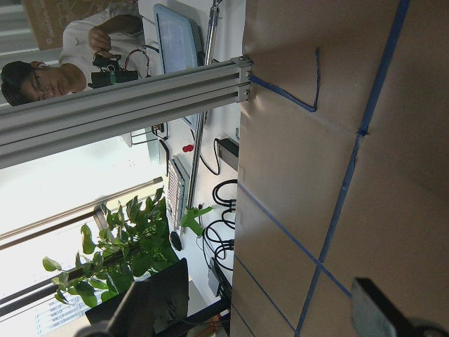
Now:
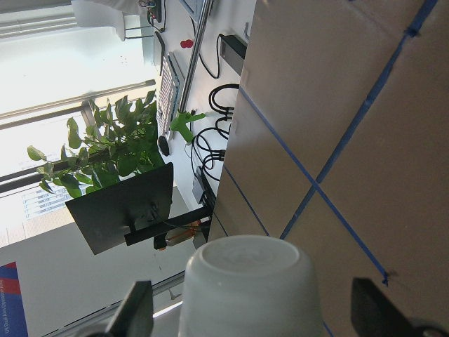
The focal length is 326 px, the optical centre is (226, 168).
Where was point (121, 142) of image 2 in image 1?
[134, 242]
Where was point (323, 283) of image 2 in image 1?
out of view
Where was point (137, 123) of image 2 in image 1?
[148, 220]
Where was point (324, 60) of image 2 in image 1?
[302, 157]
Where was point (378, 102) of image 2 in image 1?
[352, 187]
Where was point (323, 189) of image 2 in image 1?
[327, 268]
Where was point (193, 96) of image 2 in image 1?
[199, 192]
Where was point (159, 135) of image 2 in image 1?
[171, 231]
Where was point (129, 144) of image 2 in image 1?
[142, 243]
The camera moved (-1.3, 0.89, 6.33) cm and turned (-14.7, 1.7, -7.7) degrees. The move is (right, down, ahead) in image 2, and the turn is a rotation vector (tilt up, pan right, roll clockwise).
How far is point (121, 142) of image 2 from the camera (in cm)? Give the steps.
Match in image 1: (134, 242)
Lens distortion: small
With the camera's turn undone = (134, 242) rotated by (14.7, -1.7, 7.7) degrees = (122, 144)
Disparity in y = 144 − 142 = 2 px, too small to triangulate
Depth by eye ≈ 293.5 cm
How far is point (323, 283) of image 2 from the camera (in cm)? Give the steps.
Match in image 1: out of view, so can't triangulate
Depth by eye ≈ 57.0 cm
